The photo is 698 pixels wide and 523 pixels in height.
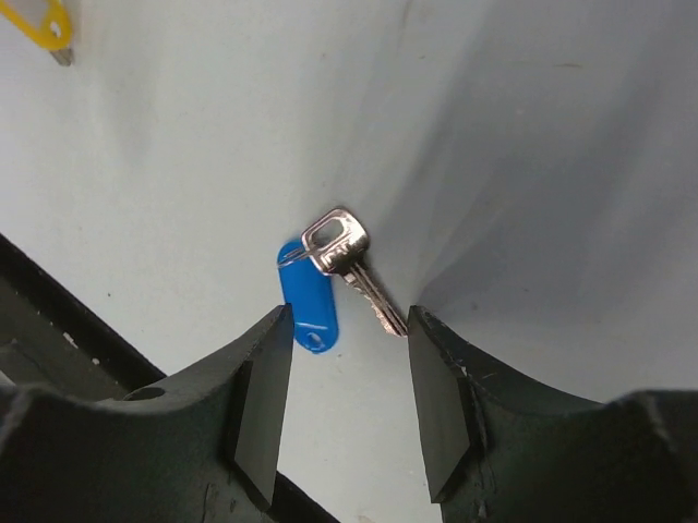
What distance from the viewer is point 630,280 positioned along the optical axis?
121 millimetres

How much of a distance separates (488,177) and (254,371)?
0.088 metres

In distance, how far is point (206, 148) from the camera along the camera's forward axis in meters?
0.172

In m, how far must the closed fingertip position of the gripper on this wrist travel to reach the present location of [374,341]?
0.028

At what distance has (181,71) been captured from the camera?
0.164 meters

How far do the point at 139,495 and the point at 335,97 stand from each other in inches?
4.91

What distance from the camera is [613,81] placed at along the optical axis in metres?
0.107

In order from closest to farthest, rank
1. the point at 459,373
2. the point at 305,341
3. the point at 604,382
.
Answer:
1. the point at 459,373
2. the point at 604,382
3. the point at 305,341

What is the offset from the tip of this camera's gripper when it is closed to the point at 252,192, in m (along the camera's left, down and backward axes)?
(0.039, -0.045, -0.020)

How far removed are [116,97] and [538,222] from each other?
18.0 cm

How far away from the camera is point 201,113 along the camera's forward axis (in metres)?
0.167

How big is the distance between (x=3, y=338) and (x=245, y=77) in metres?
0.338

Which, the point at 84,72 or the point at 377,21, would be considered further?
the point at 84,72

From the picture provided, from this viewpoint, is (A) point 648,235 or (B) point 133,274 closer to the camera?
(A) point 648,235

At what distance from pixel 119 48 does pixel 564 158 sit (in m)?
0.176

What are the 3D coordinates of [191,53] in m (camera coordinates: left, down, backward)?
(0.061, -0.079, -0.159)

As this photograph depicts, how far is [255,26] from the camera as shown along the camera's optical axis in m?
0.144

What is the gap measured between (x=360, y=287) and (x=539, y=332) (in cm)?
6.3

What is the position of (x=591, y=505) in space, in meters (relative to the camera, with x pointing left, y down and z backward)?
(-0.023, 0.024, -0.041)

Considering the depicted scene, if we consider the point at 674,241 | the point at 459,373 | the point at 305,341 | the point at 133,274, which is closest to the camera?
the point at 459,373

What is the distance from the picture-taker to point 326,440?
0.210 meters

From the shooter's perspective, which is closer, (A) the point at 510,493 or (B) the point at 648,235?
(A) the point at 510,493

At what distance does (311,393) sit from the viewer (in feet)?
0.661

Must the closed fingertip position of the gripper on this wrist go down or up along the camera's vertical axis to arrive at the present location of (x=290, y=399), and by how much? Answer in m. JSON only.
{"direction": "down", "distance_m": 0.050}

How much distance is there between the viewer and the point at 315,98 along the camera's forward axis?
144mm

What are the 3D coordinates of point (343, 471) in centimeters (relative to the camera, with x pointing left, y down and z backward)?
(0.6, 10.5, -21.4)

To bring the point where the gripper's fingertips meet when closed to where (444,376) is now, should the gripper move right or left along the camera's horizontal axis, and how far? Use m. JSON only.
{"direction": "right", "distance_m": 0.020}
